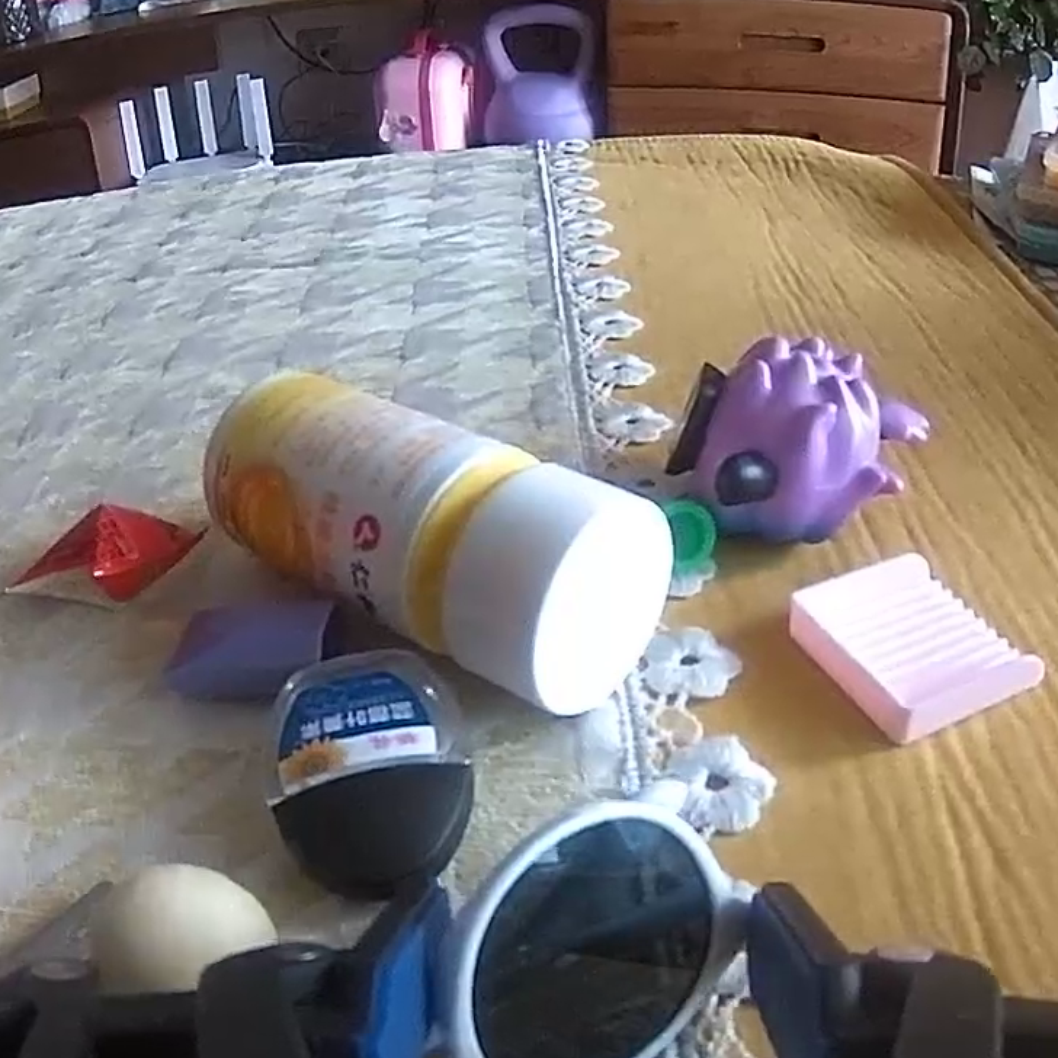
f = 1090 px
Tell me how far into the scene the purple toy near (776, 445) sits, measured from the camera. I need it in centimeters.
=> 23.7 centimeters
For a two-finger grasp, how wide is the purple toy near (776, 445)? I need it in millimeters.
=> 52 millimeters
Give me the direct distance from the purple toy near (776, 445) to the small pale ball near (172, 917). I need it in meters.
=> 0.159 meters
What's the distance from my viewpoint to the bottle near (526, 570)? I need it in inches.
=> 7.6 inches
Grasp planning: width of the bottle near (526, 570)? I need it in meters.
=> 0.043 meters
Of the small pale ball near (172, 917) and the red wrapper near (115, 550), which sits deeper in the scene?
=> the red wrapper
